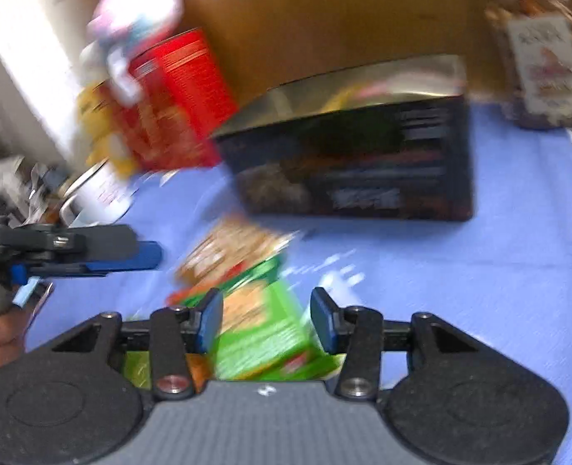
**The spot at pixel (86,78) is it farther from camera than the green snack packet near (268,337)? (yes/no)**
yes

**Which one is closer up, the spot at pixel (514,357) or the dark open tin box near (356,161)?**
the spot at pixel (514,357)

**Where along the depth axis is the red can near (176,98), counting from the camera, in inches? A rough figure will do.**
14 in

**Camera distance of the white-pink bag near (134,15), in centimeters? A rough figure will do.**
29 cm

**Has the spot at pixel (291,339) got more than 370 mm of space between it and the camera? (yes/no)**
no

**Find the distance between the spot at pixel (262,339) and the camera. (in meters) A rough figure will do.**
0.15 m

